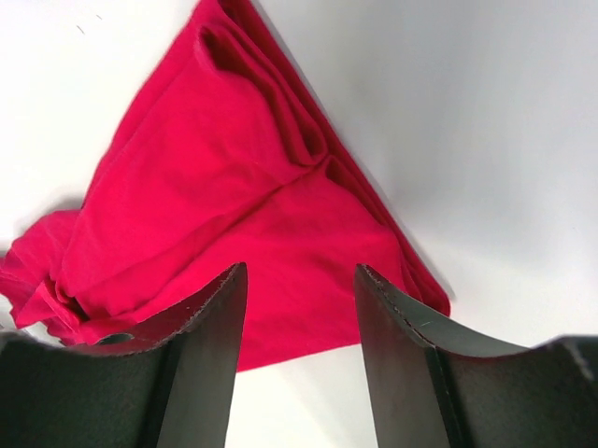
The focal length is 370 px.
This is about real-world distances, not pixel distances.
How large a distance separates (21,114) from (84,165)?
2.62 inches

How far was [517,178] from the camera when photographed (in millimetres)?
133

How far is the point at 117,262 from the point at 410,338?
0.279 meters

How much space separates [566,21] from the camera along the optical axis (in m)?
0.106

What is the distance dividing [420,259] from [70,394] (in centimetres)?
15.1

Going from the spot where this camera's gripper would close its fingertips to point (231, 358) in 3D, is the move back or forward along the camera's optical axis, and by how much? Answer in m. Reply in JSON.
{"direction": "back", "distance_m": 0.036}

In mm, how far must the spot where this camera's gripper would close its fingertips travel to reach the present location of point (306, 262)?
48

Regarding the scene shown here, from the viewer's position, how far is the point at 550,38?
109 millimetres

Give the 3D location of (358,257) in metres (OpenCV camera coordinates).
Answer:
(0.027, 0.015, 0.179)

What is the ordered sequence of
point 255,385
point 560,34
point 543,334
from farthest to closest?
point 255,385, point 543,334, point 560,34

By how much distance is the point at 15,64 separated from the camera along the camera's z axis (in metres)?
0.247

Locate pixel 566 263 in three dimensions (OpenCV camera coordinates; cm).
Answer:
(10.2, 1.4, 14.0)

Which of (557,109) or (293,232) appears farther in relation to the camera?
(293,232)

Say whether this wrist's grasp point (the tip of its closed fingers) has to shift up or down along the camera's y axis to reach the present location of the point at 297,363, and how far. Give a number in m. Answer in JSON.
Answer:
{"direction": "down", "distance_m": 0.084}

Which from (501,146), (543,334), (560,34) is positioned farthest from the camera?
(543,334)

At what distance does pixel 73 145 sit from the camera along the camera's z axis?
0.868 feet

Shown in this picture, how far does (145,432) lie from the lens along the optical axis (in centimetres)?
6.2

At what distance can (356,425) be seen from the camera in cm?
27.3

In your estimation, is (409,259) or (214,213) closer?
(409,259)

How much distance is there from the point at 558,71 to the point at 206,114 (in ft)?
0.464

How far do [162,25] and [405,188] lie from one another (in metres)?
0.138

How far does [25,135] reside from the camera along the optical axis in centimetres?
29.1

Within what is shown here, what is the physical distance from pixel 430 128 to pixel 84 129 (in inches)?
8.97

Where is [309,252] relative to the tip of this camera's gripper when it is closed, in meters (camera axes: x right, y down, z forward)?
(0.005, -0.003, 0.042)

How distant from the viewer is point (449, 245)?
160 mm

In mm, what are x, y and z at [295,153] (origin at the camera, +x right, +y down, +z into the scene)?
(-3, -30, 150)

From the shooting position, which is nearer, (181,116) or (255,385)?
(181,116)
